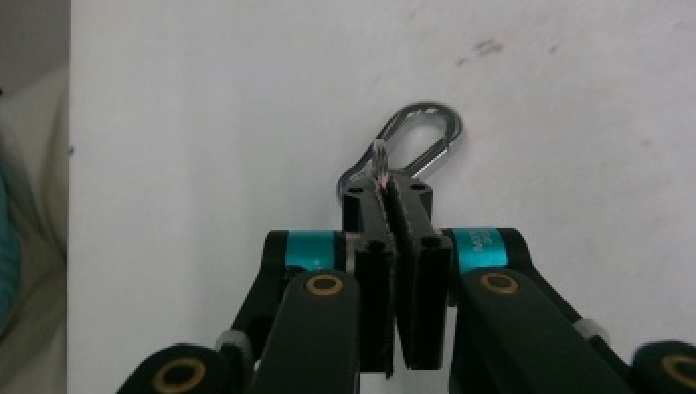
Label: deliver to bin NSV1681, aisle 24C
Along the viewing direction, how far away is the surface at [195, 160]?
Maybe 156 millimeters.
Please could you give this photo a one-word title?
Grasping
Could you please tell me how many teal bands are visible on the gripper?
Two bands
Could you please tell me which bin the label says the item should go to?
Bin NSV1681
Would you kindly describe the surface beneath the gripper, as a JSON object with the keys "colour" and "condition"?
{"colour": "white", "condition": "a few dark smudges"}
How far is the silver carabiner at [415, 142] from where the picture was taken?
Looks like 143 millimeters.
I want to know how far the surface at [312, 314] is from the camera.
I'd estimate 63 millimeters.
